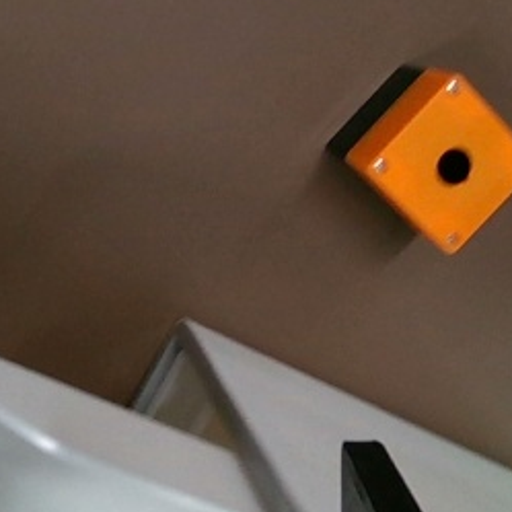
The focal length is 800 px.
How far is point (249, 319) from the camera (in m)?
0.51
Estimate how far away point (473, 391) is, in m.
0.55
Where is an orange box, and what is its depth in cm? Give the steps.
Pixel: (447, 163)
Opposite edges: (377, 95), (497, 207)
Size in the image = √((497 - 377)² + (207 - 95)²) = 164 px
Real size ≈ 9.6 cm
Depth = focal length × real size / size in the image = 800 × 9.6 / 164 = 46.8 cm
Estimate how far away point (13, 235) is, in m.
0.47
